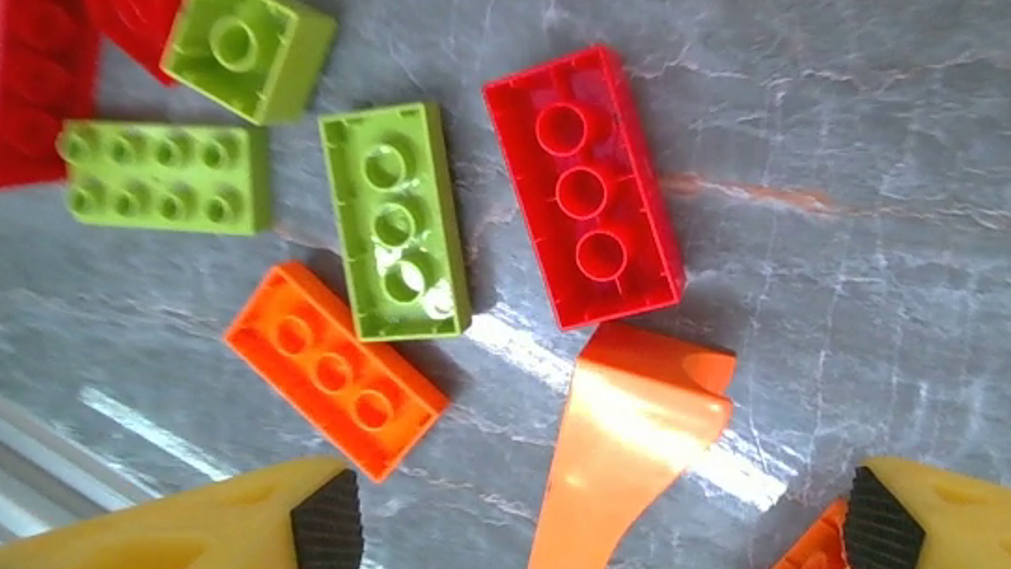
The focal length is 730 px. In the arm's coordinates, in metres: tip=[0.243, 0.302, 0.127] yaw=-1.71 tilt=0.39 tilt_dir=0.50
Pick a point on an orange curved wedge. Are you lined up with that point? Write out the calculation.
Orange curved wedge: pixel (631, 446)
Where the gripper would land: (697, 292)
Error right in the image: about -0.012 m
Error up in the image: about -0.031 m
Image right, in the arm's axes = (cos(yaw), sin(yaw)) = (cos(-1.71), sin(-1.71)) = (-0.139, -0.990)
Image up, in the arm's axes = (-sin(yaw), cos(yaw)) = (0.990, -0.139)
Move = error right * image right + error up * image up = -0.012 * (-0.139, -0.990) + (-0.031) * (0.990, -0.139) = (-0.029, 0.016) m
Target = tip + move = (0.243, 0.302) + (-0.029, 0.016) = (0.214, 0.318) m
Length of the move = sqrt((-0.029)^2 + 0.016^2) = 0.033 m
Lined up (within 0.02 m)? 0.033 >= 0.02, so no
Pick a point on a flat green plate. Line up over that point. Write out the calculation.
Flat green plate: pixel (163, 176)
Where the gripper would land: (697, 292)
Error right in the image: about -0.158 m
Error up in the image: about 0.030 m
Image right, in the arm's axes = (cos(yaw), sin(yaw)) = (cos(-1.71), sin(-1.71)) = (-0.139, -0.990)
Image up, in the arm's axes = (-sin(yaw), cos(yaw)) = (0.990, -0.139)
Move = error right * image right + error up * image up = -0.158 * (-0.139, -0.990) + 0.030 * (0.990, -0.139) = (0.052, 0.152) m
Target = tip + move = (0.243, 0.302) + (0.052, 0.152) = (0.295, 0.454) m
Length of the move = sqrt(0.052^2 + 0.152^2) = 0.161 m
Lined up already (within 0.02 m)? 0.161 >= 0.02, so no
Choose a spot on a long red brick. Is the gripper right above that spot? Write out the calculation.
Long red brick: pixel (584, 185)
Where the gripper would land: (697, 292)
Error right in the image: about -0.026 m
Error up in the image: about 0.030 m
Image right, in the arm's axes = (cos(yaw), sin(yaw)) = (cos(-1.71), sin(-1.71)) = (-0.139, -0.990)
Image up, in the arm's axes = (-sin(yaw), cos(yaw)) = (0.990, -0.139)
Move = error right * image right + error up * image up = -0.026 * (-0.139, -0.990) + 0.030 * (0.990, -0.139) = (0.033, 0.022) m
Target = tip + move = (0.243, 0.302) + (0.033, 0.022) = (0.276, 0.324) m
Length of the move = sqrt(0.033^2 + 0.022^2) = 0.040 m
Lined up (within 0.02 m)? 0.040 >= 0.02, so no
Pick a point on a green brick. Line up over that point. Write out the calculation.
Green brick: pixel (396, 221)
Where the gripper would land: (697, 292)
Error right in the image: about -0.083 m
Error up in the image: about 0.019 m
Image right, in the arm's axes = (cos(yaw), sin(yaw)) = (cos(-1.71), sin(-1.71)) = (-0.139, -0.990)
Image up, in the arm's axes = (-sin(yaw), cos(yaw)) = (0.990, -0.139)
Move = error right * image right + error up * image up = -0.083 * (-0.139, -0.990) + 0.019 * (0.990, -0.139) = (0.030, 0.080) m
Target = tip + move = (0.243, 0.302) + (0.030, 0.080) = (0.273, 0.382) m
Length of the move = sqrt(0.030^2 + 0.080^2) = 0.085 m
Lined up already (within 0.02 m)? 0.085 >= 0.02, so no
